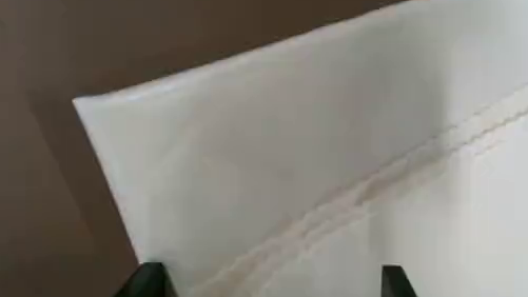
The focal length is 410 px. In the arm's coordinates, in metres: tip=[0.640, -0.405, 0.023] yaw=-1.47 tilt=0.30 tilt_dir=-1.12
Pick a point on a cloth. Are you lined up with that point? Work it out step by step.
Cloth: at (441, 135)
Where the gripper would land: (269, 264)
Gap right in the picture ≈ 0.082 m
Gap up in the picture ≈ 0.052 m
Picture right, in the arm's axes = (cos(yaw), sin(yaw)) = (cos(-1.47), sin(-1.47)) = (0.101, -0.995)
Picture up, in the arm's axes = (-sin(yaw), cos(yaw)) = (0.995, 0.101)
Move = gap right × picture right + gap up × picture up = 0.082 × (0.101, -0.995) + 0.052 × (0.995, 0.101) = (0.060, -0.076) m
New position = tip + move = (0.640, -0.405) + (0.060, -0.076) = (0.700, -0.481) m
Distance to move = √(0.060² + (-0.076)²) = 0.097 m
Lined up (within 0.02 m)? 0.097 ≥ 0.02, so no
